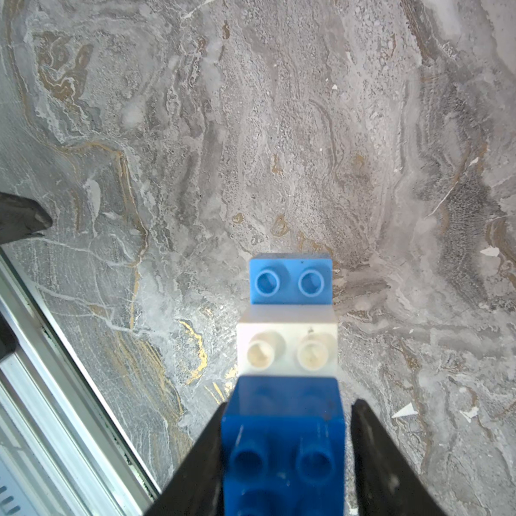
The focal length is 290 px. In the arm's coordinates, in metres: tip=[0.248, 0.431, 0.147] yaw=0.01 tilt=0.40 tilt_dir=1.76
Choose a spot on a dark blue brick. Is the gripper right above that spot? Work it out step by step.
Dark blue brick: pixel (284, 446)
Going straight down, the gripper lands at: (297, 419)
Offset right in the image ~ -0.002 m
Offset up in the image ~ 0.005 m (measured parallel to the ground, though from here the point appears below the landing spot)
Image right, in the arm's axes = (cos(yaw), sin(yaw)) = (cos(0.01), sin(0.01)) = (1.000, 0.010)
Image up, in the arm's axes = (-sin(yaw), cos(yaw)) = (-0.010, 1.000)
Move = offset right * image right + offset up * image up = -0.002 * (1.000, 0.010) + 0.005 * (-0.010, 1.000) = (-0.002, 0.005) m
New position = tip + move = (0.248, 0.431) + (-0.002, 0.005) = (0.246, 0.436) m
Length of the move = sqrt((-0.002)**2 + 0.005**2) = 0.005 m
Lined up (within 0.02 m)? 0.005 < 0.02, so yes
